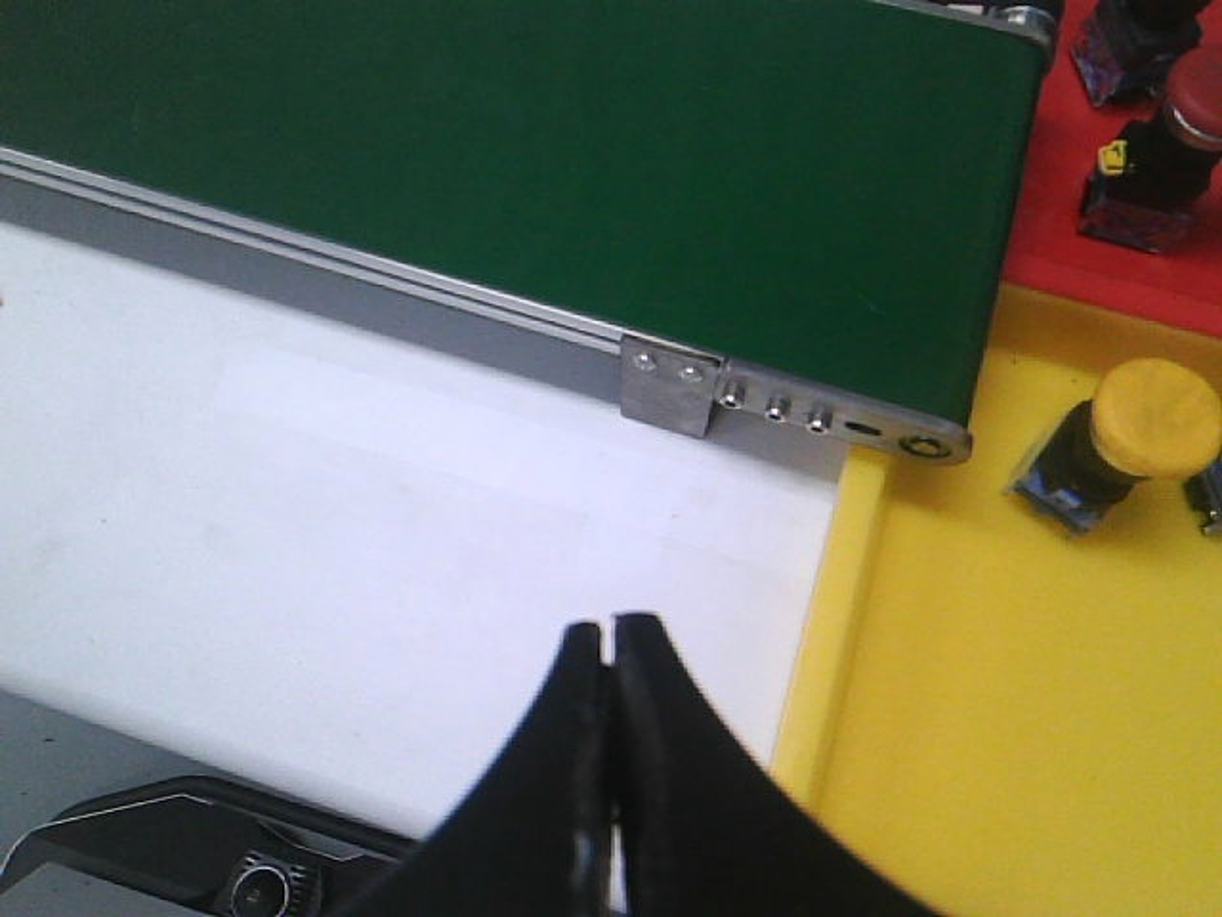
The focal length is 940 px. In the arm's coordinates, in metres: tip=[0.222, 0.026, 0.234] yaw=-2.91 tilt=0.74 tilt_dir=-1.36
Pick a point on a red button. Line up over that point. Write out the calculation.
Red button: at (1194, 85)
Where the gripper would land: (620, 772)
Gap right in the picture ≈ 0.198 m
Gap up in the picture ≈ 0.212 m
Picture right, in the arm's axes = (cos(yaw), sin(yaw)) = (cos(-2.91), sin(-2.91)) = (-0.973, -0.230)
Picture up, in the arm's axes = (-sin(yaw), cos(yaw)) = (0.230, -0.973)
Move = gap right · picture right + gap up · picture up = 0.198 · (-0.973, -0.230) + 0.212 · (0.230, -0.973) = (-0.144, -0.252) m
Target = tip + move = (0.222, 0.026) + (-0.144, -0.252) = (0.078, -0.226) m
Length of the move = √((-0.144)² + (-0.252)²) = 0.290 m
Already lined up (within 0.02 m)? 0.290 ≥ 0.02, so no
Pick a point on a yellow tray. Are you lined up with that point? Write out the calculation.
Yellow tray: at (1003, 730)
Where the gripper would land: (620, 772)
Gap right in the picture ≈ 0.131 m
Gap up in the picture ≈ 0.011 m
Picture right, in the arm's axes = (cos(yaw), sin(yaw)) = (cos(-2.91), sin(-2.91)) = (-0.973, -0.230)
Picture up, in the arm's axes = (-sin(yaw), cos(yaw)) = (0.230, -0.973)
Move = gap right · picture right + gap up · picture up = 0.131 · (-0.973, -0.230) + 0.011 · (0.230, -0.973) = (-0.125, -0.041) m
Target = tip + move = (0.222, 0.026) + (-0.125, -0.041) = (0.097, -0.015) m
Length of the move = √((-0.125)² + (-0.041)²) = 0.132 m
Lined up (within 0.02 m)? 0.132 ≥ 0.02, so no
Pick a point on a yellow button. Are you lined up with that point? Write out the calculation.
Yellow button: at (1156, 415)
Where the gripper would land: (620, 772)
Gap right in the picture ≈ 0.161 m
Gap up in the picture ≈ 0.095 m
Picture right, in the arm's axes = (cos(yaw), sin(yaw)) = (cos(-2.91), sin(-2.91)) = (-0.973, -0.230)
Picture up, in the arm's axes = (-sin(yaw), cos(yaw)) = (0.230, -0.973)
Move = gap right · picture right + gap up · picture up = 0.161 · (-0.973, -0.230) + 0.095 · (0.230, -0.973) = (-0.135, -0.129) m
Target = tip + move = (0.222, 0.026) + (-0.135, -0.129) = (0.087, -0.103) m
Length of the move = √((-0.135)² + (-0.129)²) = 0.187 m
Lined up (within 0.02 m)? 0.187 ≥ 0.02, so no
